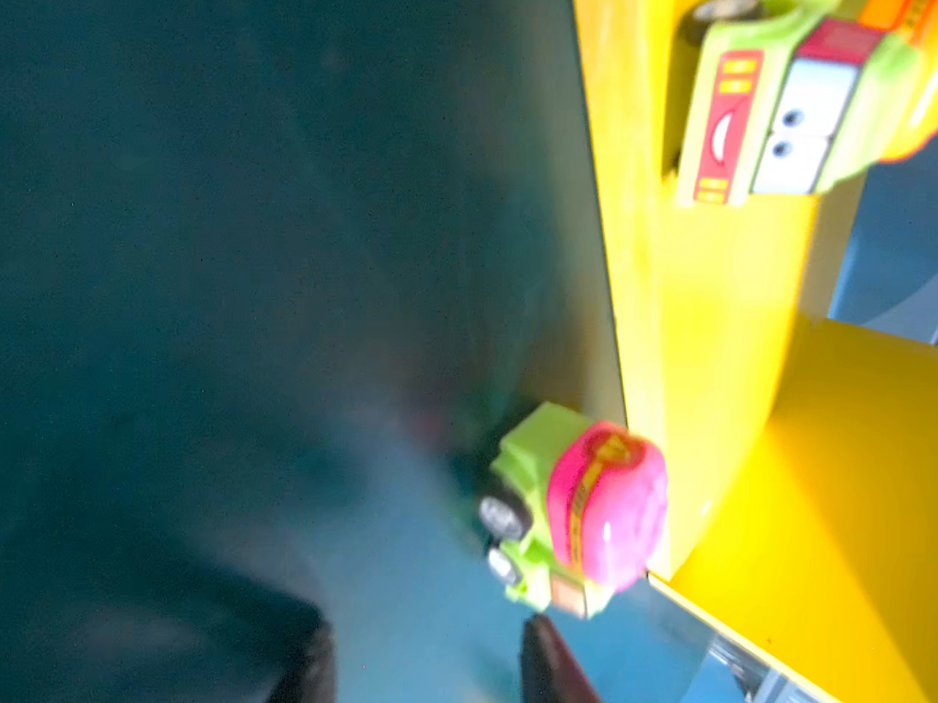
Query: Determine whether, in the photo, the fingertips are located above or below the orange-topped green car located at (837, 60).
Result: Below.
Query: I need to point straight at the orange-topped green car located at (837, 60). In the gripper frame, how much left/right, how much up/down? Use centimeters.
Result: 5.8 cm to the right, 9.1 cm up.
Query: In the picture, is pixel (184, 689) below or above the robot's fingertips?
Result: Below.
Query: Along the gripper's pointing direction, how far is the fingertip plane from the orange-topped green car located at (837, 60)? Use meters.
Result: 0.016 m.
